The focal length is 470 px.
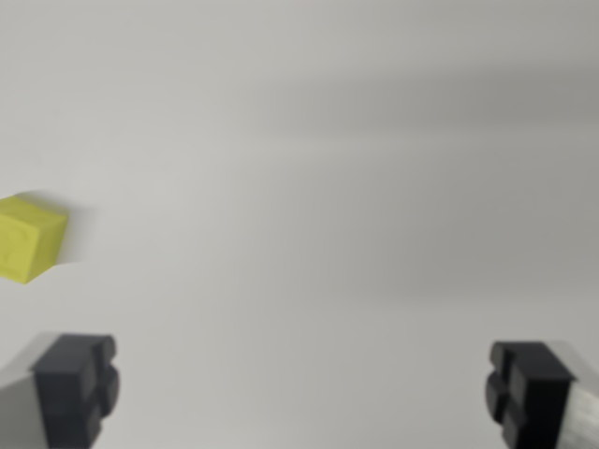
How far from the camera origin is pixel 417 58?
43.2 centimetres

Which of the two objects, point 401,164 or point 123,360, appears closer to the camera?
point 401,164

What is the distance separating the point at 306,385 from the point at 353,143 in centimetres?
25.3

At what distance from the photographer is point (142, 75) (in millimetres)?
426

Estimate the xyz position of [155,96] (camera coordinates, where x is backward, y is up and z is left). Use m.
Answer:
(-0.430, 0.117, 0.137)

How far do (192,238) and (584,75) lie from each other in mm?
398

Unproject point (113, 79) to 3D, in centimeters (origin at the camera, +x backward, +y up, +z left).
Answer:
(-42.6, 13.1, 17.3)

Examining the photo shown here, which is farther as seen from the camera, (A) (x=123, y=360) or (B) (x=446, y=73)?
(A) (x=123, y=360)

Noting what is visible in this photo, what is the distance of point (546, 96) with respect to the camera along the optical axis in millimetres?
444

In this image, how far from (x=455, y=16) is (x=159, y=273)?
0.36m

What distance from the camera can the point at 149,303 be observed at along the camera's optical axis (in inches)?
18.52

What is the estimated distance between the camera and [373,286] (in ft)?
1.56

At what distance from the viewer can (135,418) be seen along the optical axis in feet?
1.62

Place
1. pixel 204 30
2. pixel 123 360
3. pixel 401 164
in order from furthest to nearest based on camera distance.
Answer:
pixel 123 360 → pixel 401 164 → pixel 204 30

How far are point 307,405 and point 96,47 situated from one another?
400mm

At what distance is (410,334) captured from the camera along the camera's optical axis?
1.596 ft

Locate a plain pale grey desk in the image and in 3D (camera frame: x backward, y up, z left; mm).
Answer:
[308, 169], at (-449, 53, -1)

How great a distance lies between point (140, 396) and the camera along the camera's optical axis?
490mm
